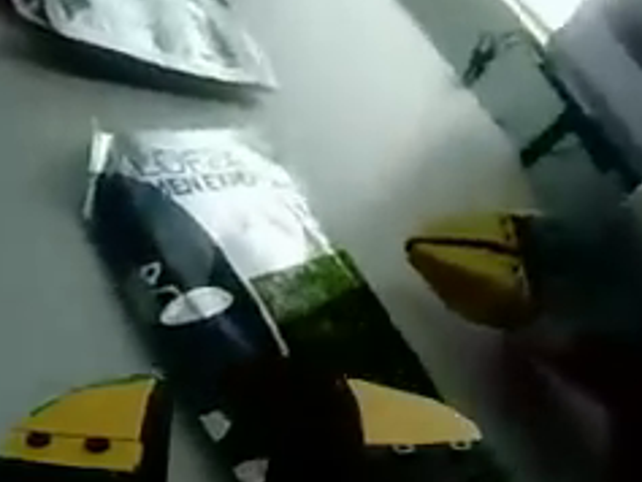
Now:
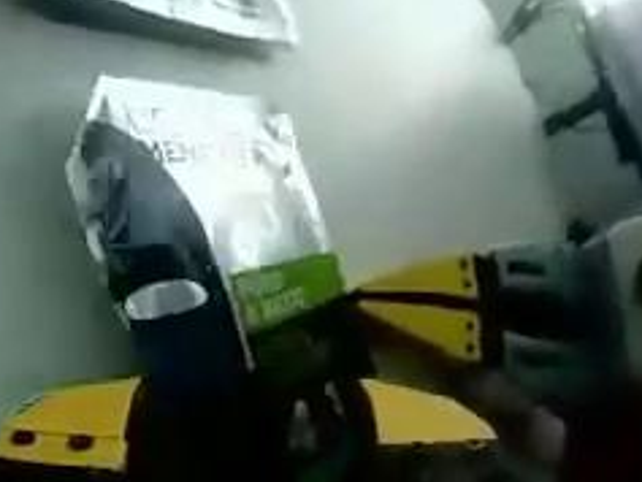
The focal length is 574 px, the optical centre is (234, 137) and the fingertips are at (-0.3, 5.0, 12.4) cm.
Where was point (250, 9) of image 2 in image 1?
[231, 60]
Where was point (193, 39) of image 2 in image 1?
[188, 88]
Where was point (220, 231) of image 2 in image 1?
[234, 246]
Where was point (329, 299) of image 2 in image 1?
[345, 290]
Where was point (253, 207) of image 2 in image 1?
[261, 224]
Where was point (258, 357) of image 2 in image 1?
[290, 344]
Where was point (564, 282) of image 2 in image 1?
[590, 236]
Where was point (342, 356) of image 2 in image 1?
[369, 340]
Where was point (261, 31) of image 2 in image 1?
[244, 76]
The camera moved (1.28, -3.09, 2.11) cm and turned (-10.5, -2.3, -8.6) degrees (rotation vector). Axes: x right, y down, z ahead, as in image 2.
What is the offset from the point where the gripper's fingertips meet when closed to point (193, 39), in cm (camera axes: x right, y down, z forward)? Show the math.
Same point in image 1: (188, 88)
Lens distortion: small
Corrected for the turn = (188, 88) rotated by (10.5, 2.3, 8.6) degrees = (226, -25)
Parallax in y = -25 - 39 = -64 px
Pixels from centre = -25 - 137 = -162 px
Depth = (focal length · move down - pixels from centre · move ahead) / parallax = (574 · (-3.09) - (-162) · 2.11) / (-64) = (-1773.66 - (-341.82)) / (-64) = -1431.84 / (-64) = 22.4 cm
Right of the camera = (x - centre x) · depth / focal length = (193 - 234) · 22.4 / 574 = -1.6 cm
Down from the camera = (y - centre y) · depth / focal length = (39 - 137) · 22.4 / 574 = -3.8 cm
Offset = (right, down, depth) - fingertips = (-1.6, -3.8, 22.4) - (-0.3, 5.0, 12.4) = (-1.3, -8.8, 10.0) cm
If I closed now, would that point be between the fingertips? no
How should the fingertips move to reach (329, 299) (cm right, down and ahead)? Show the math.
Same point in image 1: (345, 290)
Lens distortion: small
Corrected for the turn = (345, 290) rotated by (10.5, 2.3, 8.6) degrees = (349, 199)
Parallax in y = 199 - 299 = -100 px
Pixels from centre = 199 - 137 = 62 px
Depth = (focal length · move down - pixels from centre · move ahead) / parallax = (574 · (-3.09) - 62 · 2.11) / (-100) = (-1773.66 - 130.82) / (-100) = -1904.48 / (-100) = 19.0 cm
Right of the camera ≈ 3.3 cm
Down from the camera ≈ 5.6 cm
Offset = (right, down, depth) - fingertips = (3.3, 5.6, 19.0) - (-0.3, 5.0, 12.4) = (3.6, 0.6, 6.6) cm
If I closed now, would that point be between the fingertips? no
